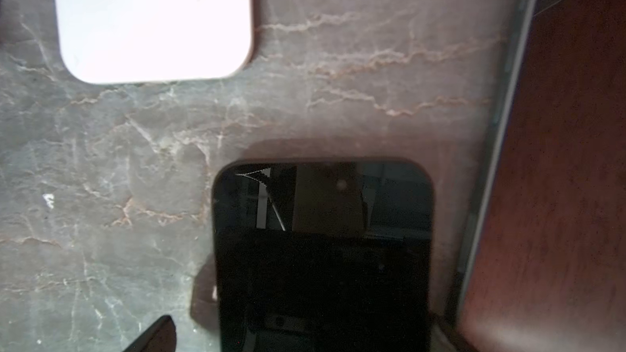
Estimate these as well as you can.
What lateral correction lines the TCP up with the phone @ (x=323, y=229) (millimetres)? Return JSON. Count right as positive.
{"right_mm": 11}
